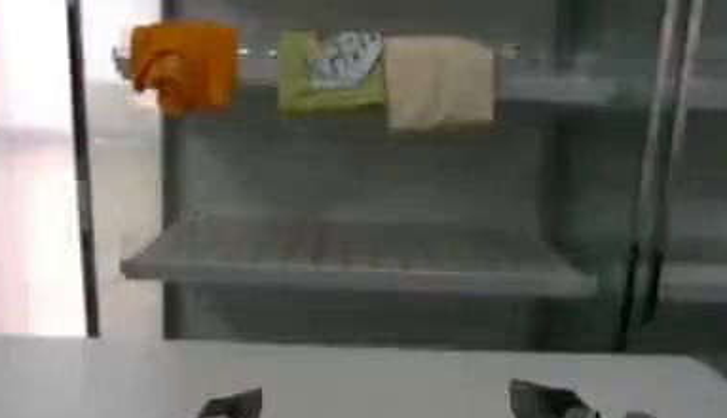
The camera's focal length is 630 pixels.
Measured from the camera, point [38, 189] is 178cm away.
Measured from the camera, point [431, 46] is 113cm away.
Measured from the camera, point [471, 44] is 113cm away.
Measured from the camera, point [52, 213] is 179cm away.
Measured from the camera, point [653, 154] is 105cm away.
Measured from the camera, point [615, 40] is 128cm away.
